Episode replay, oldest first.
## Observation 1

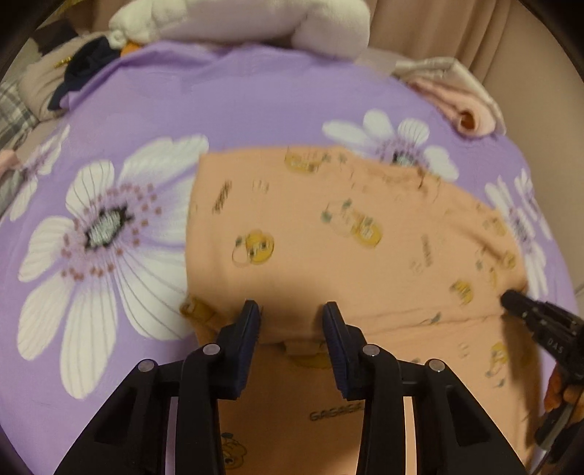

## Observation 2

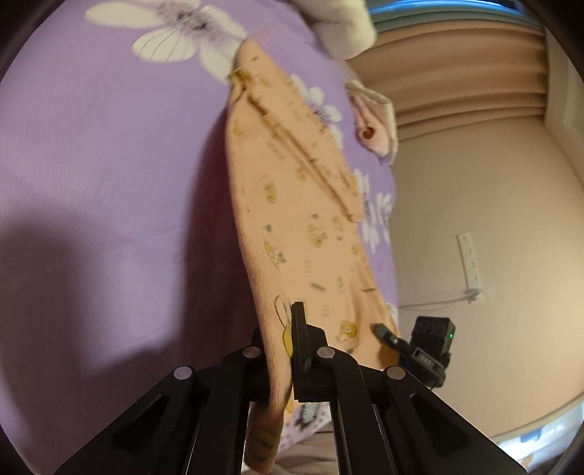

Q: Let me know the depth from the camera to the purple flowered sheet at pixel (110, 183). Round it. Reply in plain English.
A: About 9cm.
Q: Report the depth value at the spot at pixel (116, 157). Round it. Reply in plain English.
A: Depth: 9cm.
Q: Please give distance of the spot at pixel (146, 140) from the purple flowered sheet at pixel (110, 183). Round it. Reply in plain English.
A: Best guess: 4cm.
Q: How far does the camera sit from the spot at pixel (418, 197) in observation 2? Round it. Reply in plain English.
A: 128cm or so.
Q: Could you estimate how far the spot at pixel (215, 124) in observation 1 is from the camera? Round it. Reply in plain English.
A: It's roughly 23cm from the lens.
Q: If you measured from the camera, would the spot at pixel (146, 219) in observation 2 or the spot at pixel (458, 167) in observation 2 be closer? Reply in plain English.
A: Closer: the spot at pixel (146, 219) in observation 2
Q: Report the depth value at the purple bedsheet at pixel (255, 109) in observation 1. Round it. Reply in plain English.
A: 25cm from the camera.
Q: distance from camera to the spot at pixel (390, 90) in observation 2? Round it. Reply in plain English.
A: Around 111cm.
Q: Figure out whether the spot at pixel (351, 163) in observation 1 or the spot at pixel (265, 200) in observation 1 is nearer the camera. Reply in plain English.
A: The spot at pixel (265, 200) in observation 1 is closest.
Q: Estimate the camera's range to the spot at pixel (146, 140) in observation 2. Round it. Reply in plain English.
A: Roughly 11cm from the viewpoint.
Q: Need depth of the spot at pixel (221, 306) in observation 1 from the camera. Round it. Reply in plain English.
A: About 12cm.
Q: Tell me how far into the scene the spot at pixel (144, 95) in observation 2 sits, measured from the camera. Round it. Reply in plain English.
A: The spot at pixel (144, 95) in observation 2 sits about 10cm away.
